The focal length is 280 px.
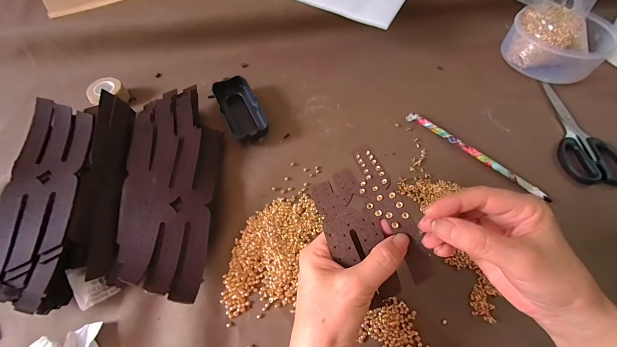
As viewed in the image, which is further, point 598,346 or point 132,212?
point 132,212

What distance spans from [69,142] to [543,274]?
0.469 m

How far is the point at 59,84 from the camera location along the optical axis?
43.5 centimetres

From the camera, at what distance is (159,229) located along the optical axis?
0.948ft

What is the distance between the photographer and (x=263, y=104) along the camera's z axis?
16.54 inches

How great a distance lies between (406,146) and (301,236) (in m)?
0.194

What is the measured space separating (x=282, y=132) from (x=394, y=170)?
0.534ft

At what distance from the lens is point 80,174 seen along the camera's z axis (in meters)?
0.307

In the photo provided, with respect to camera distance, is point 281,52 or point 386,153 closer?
point 386,153

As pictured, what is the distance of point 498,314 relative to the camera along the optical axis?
27.8 cm

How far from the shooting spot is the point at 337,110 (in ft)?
1.381

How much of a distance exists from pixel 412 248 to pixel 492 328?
0.474 feet

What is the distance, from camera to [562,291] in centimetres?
18.2

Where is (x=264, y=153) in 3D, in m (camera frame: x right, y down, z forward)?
(-0.059, -0.028, 0.378)

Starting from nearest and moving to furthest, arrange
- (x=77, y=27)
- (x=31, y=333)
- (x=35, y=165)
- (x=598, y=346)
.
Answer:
(x=598, y=346) → (x=31, y=333) → (x=35, y=165) → (x=77, y=27)

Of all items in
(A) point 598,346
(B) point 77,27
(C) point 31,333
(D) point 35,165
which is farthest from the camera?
(B) point 77,27

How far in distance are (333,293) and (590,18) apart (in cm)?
62.9

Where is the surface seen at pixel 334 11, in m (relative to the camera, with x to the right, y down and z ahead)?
(0.041, -0.255, 0.437)

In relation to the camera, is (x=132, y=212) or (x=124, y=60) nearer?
(x=132, y=212)

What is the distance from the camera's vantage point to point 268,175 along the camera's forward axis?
35.9cm

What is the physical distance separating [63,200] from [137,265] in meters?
0.113

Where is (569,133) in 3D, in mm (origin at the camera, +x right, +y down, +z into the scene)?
(375, -58, 402)

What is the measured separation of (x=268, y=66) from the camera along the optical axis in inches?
18.45
